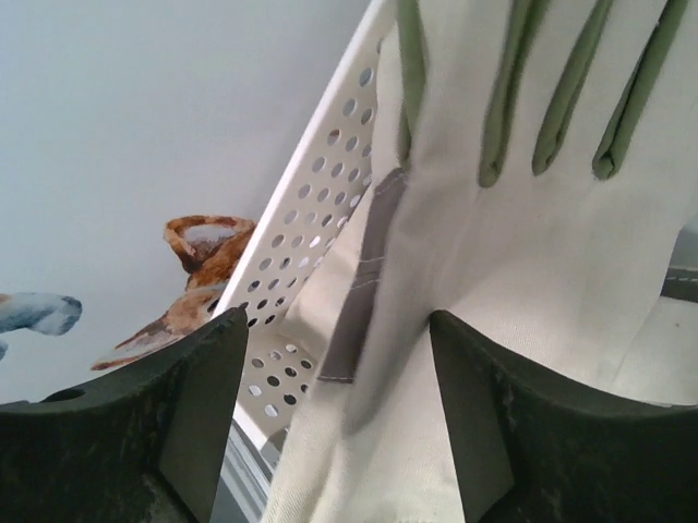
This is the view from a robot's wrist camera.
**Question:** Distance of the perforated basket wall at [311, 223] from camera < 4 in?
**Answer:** No.

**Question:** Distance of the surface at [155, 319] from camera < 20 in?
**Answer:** Yes.

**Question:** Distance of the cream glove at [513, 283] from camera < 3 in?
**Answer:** No.

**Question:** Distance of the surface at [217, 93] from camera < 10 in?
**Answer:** Yes.

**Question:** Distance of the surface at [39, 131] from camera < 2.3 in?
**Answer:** No.

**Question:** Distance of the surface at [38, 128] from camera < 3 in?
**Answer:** No.

